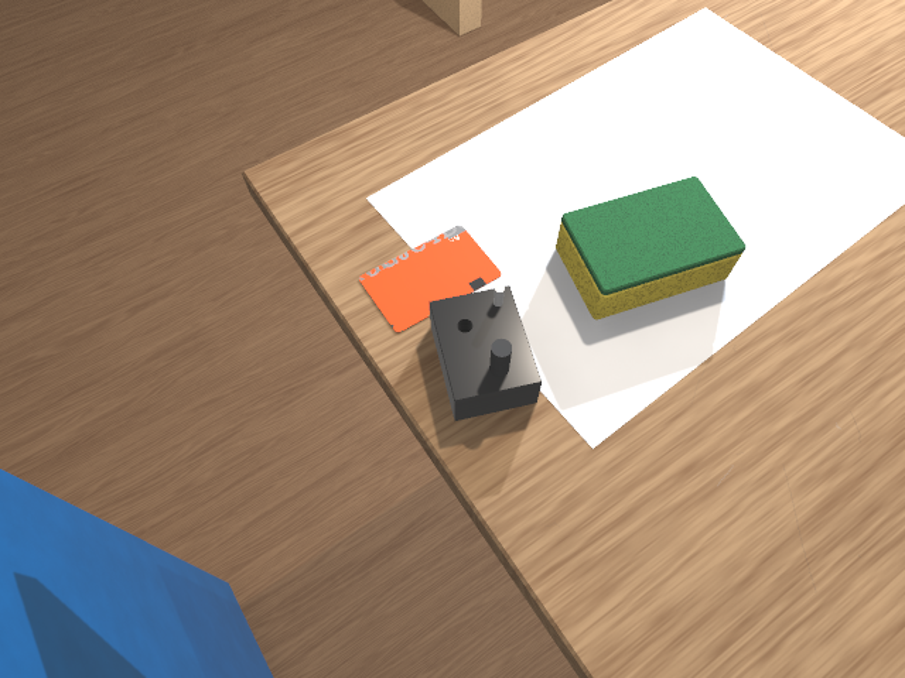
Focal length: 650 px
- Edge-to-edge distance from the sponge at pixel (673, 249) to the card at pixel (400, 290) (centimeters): 4.3
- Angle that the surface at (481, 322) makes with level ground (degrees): 0
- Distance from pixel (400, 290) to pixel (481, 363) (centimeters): 9.4
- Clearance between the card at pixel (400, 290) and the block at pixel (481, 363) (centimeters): 0.7
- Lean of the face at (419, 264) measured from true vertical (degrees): 90
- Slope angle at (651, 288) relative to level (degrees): 89
